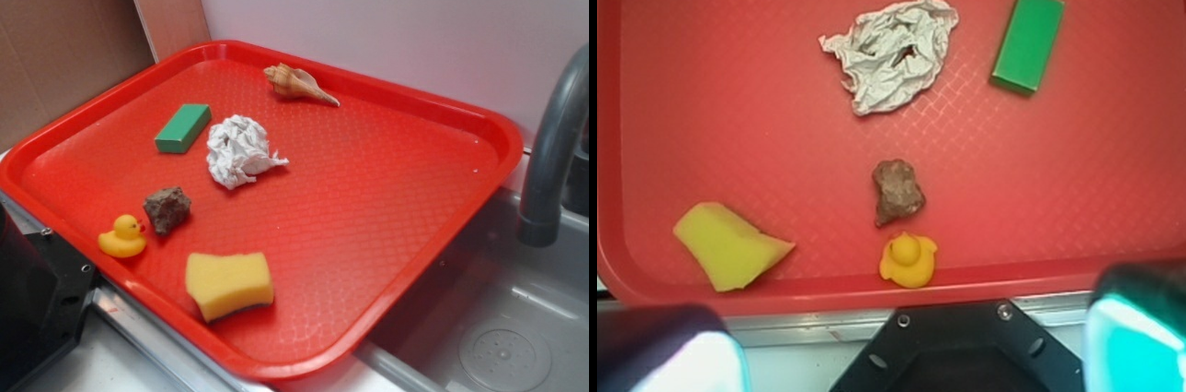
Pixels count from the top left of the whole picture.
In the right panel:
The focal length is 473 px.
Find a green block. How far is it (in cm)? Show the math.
Position in the image: (1028, 40)
Endpoints: (1006, 35), (1050, 50)
Span in the image = sqrt((1050 - 1006)^2 + (50 - 35)^2) = 46 px
Real span ≈ 3.3 cm
Distance from the camera = focal length * real span / span in the image = 473 * 3.3 / 46 = 33.9 cm
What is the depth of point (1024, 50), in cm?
32.8
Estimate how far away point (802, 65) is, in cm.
33.5
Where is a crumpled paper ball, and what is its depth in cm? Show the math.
Position in the image: (893, 49)
Endpoints: (846, 78), (957, 22)
Span in the image = sqrt((957 - 846)^2 + (78 - 22)^2) = 124 px
Real span ≈ 8.8 cm
Distance from the camera = focal length * real span / span in the image = 473 * 8.8 / 124 = 33.6 cm
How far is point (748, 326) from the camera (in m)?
0.32
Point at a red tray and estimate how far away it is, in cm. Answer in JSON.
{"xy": [1172, 76], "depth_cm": 33.8}
